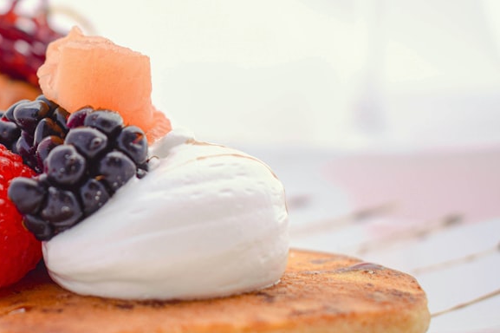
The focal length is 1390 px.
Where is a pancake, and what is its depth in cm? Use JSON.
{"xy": [162, 332], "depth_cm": 21.8}
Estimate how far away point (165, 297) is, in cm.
23.2
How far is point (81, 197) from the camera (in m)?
0.232
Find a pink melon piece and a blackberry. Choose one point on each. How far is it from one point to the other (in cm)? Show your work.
Pink melon piece: pixel (101, 81), depth: about 24.3 cm
Blackberry: pixel (80, 172), depth: about 22.9 cm
Offset in the image plane: about 1.6 cm
Depth offset = 24.3 - 22.9 = 1.4 cm
Distance = sqrt(offset in the image plane^2 + depth offset^2) = sqrt(1.6^2 + 1.4^2) = 2.1 cm
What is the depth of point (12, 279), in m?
0.241
